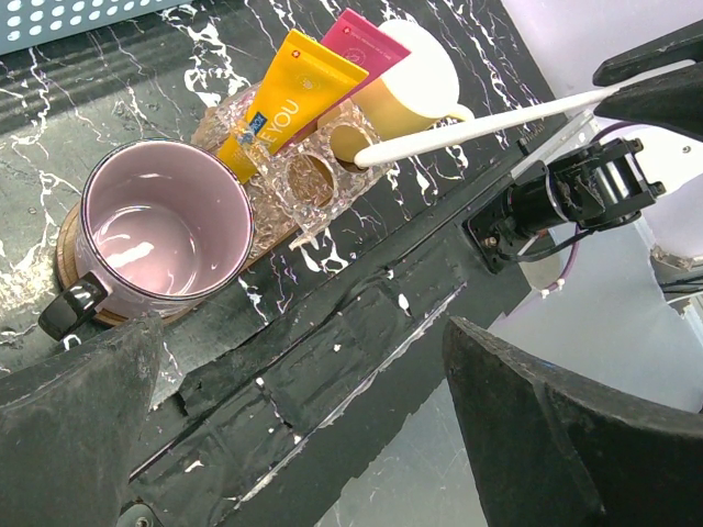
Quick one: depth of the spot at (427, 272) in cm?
Close to 50.0 cm.
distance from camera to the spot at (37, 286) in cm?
Somewhere near 29.0 cm.
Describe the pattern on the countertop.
It is dark with irregular white veins, like marble.
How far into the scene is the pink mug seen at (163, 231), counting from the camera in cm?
About 30.7 cm from the camera.
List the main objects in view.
Pink mug, yellow cup, two tubes, clear holder, white stick, robot gripper parts
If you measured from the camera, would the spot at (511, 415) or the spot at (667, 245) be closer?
The spot at (511, 415) sits closer.
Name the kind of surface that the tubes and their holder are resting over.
A dark marble-look countertop
